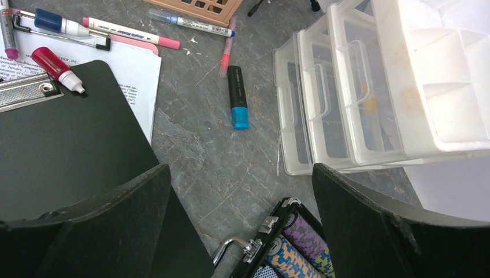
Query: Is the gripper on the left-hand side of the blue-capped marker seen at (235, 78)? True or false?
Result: False
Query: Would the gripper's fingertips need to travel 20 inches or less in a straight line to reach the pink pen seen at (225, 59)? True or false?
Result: True
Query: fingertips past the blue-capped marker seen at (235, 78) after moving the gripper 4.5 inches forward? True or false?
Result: False
